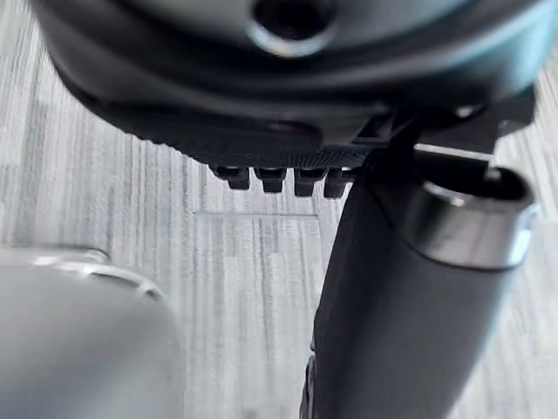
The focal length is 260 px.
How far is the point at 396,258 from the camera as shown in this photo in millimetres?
45

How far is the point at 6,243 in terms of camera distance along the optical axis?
0.44 meters

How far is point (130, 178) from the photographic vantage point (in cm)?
53.9

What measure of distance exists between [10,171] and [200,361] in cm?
50.4

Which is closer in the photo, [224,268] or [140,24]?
[140,24]

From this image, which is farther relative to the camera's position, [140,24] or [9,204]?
[9,204]

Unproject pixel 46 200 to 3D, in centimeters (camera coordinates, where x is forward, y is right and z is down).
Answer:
(48.1, -45.5, -4.4)

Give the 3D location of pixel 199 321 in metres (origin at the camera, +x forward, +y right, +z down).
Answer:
(0.530, -0.186, 0.199)

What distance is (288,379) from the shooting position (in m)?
0.57

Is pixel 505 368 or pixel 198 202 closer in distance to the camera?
pixel 198 202

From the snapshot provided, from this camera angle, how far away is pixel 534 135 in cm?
113.2

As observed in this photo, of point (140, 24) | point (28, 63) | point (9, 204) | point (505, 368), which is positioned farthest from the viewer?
point (505, 368)

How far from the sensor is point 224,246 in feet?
1.90

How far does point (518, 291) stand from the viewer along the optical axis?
2.903 ft

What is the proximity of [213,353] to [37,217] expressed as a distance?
0.41 metres

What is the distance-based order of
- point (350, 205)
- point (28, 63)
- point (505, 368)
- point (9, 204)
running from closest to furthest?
point (350, 205) → point (9, 204) → point (28, 63) → point (505, 368)

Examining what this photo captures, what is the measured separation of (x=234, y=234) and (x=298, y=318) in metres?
0.24

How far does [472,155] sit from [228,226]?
575 millimetres

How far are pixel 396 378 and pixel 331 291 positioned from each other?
0.02 m

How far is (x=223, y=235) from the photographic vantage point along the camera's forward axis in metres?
0.58

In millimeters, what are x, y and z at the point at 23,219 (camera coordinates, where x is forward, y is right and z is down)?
(461, -482, -8)

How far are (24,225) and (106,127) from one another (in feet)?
0.78

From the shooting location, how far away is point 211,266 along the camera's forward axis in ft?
1.84
